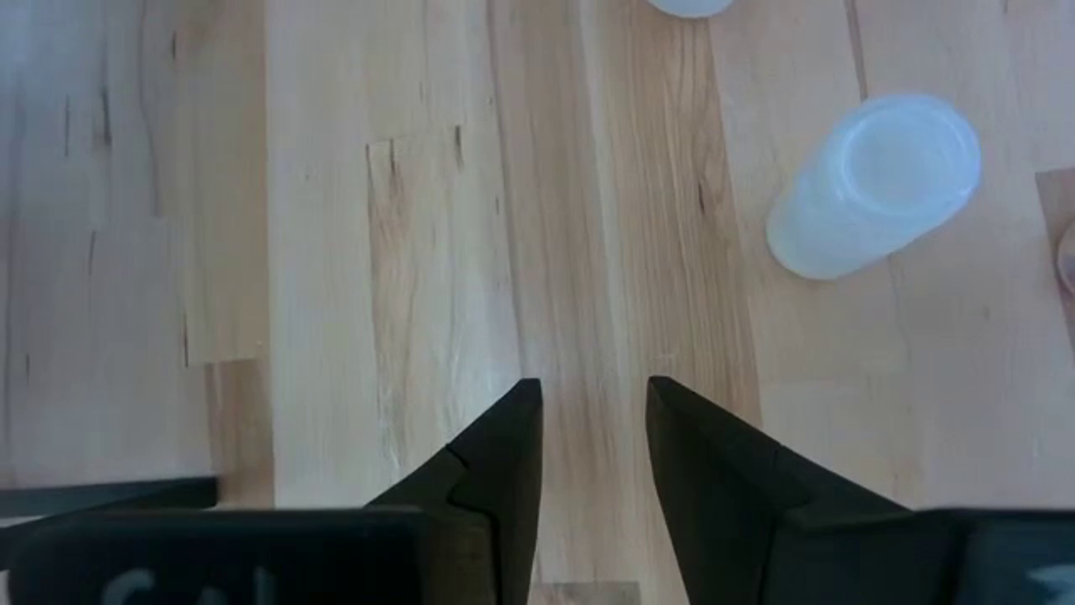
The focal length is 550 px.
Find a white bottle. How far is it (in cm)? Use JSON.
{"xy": [886, 182], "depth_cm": 11.5}
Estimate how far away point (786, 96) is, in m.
0.18
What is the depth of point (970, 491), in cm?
15.7
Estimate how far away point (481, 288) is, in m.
0.19
